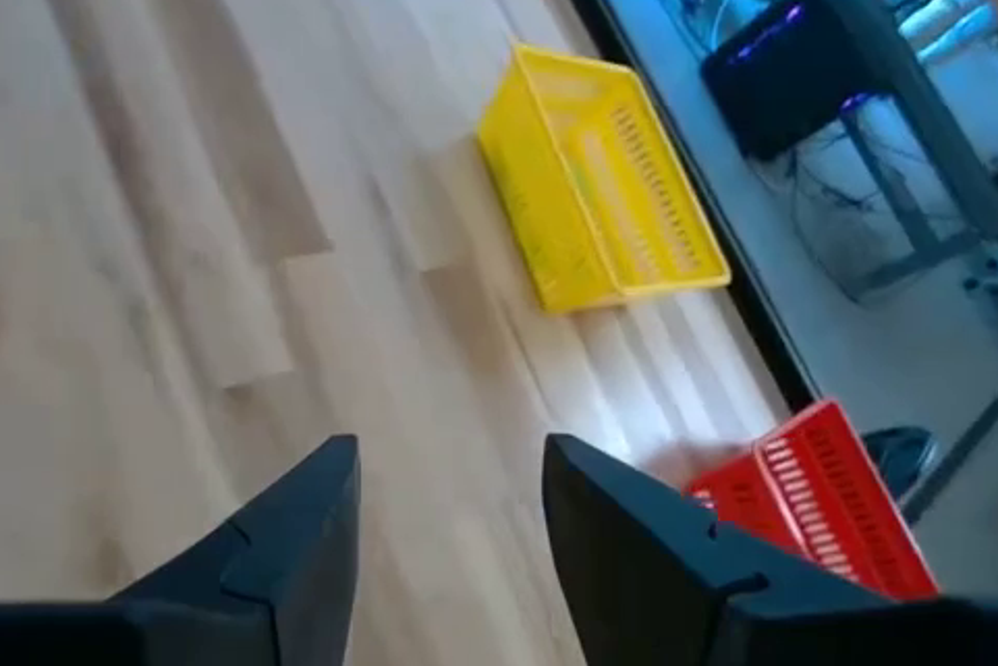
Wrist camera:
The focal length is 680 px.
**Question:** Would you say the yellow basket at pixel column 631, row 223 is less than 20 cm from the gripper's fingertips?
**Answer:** no

